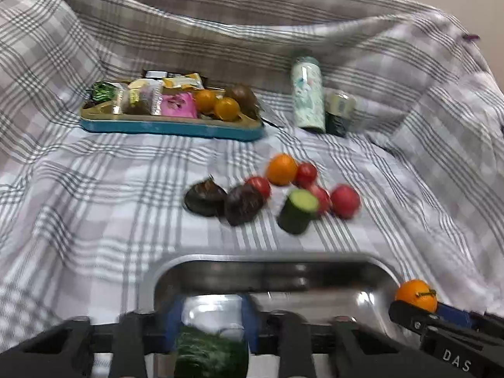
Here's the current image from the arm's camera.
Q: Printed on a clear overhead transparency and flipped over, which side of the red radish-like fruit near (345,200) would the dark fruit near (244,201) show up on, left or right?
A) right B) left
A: A
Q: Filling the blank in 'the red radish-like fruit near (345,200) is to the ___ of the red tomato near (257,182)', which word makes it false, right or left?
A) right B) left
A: B
